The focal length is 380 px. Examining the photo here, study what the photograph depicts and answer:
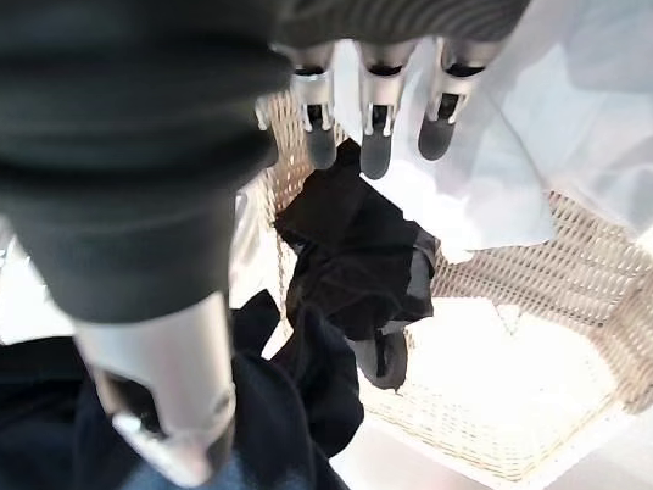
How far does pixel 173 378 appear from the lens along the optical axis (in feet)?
0.23

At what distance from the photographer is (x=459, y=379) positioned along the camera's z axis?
0.45 m

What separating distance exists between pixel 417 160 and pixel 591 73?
0.292ft

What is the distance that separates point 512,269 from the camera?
1.188 ft

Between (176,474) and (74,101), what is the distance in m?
0.08

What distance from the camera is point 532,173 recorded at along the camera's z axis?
216mm

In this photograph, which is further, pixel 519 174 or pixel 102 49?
pixel 519 174

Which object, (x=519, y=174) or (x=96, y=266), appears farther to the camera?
(x=519, y=174)

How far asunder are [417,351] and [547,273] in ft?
0.59

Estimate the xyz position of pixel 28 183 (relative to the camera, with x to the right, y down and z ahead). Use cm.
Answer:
(-3.8, -0.8, 4.9)

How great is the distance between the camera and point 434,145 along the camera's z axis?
16.0 cm

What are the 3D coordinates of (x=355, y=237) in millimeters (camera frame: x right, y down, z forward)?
(26, -7, 348)

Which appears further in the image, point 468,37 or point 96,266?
point 468,37

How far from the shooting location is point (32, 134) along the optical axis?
0.05 meters

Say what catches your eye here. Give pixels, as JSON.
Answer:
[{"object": "black garment", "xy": [357, 260]}]

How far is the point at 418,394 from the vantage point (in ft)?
1.55

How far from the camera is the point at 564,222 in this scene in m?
0.32

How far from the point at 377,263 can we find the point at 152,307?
0.29 metres
